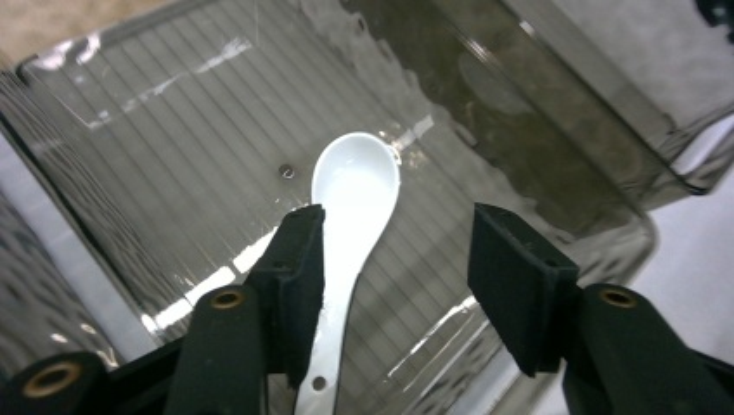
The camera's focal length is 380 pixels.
How do pixel (470, 137) and the white spoon at (347, 234) compare, which is closer to the camera? white spoon at (347, 234)
Which of pixel (97, 56) and pixel (99, 237) is at the greater distance from the camera? pixel (97, 56)
At what distance from the camera does pixel (184, 249) appear? I need it in millimetres. 177
